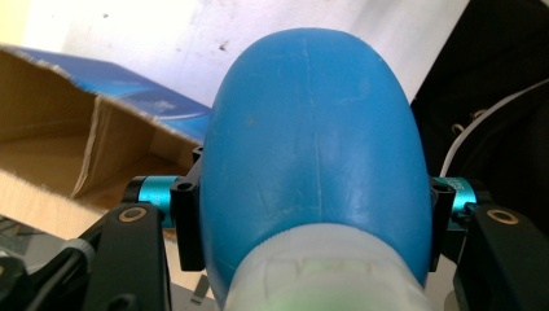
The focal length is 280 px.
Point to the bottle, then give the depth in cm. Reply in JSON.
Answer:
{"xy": [311, 144], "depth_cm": 6.9}

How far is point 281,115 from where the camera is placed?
0.073 m

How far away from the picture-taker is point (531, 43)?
16.91 inches

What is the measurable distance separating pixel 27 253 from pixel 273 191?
1.657 metres

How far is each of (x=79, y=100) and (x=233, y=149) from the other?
0.370 meters

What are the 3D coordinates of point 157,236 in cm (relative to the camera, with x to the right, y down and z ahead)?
(-2.7, 1.9, 6.4)

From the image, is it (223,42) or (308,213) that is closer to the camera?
(308,213)

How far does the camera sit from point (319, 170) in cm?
6.7

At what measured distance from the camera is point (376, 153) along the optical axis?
2.75 inches

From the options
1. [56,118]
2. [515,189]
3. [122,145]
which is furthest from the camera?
[515,189]

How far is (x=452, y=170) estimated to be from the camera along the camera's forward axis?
472 mm

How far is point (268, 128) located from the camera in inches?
2.83

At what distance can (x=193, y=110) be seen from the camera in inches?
12.51

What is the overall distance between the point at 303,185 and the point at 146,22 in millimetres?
383

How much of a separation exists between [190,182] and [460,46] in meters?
0.514

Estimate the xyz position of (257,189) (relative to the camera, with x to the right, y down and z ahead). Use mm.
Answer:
(-4, 8, 67)

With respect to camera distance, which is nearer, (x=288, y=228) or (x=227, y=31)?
(x=288, y=228)

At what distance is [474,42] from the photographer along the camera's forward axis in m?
0.438
